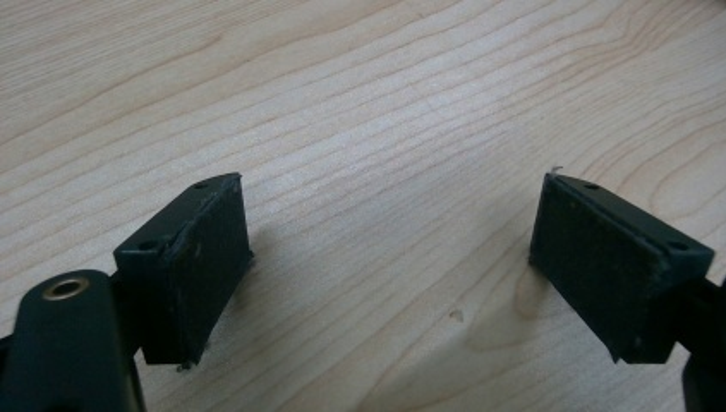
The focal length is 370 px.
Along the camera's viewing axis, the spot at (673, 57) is 0.134 metres out.
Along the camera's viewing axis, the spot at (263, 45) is 0.135 metres out.
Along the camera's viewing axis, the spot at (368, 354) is 0.093 metres out.
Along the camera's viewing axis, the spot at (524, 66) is 0.132 metres out.
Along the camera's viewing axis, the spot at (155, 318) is 0.064 metres out.
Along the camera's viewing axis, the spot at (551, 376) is 0.091 metres out.
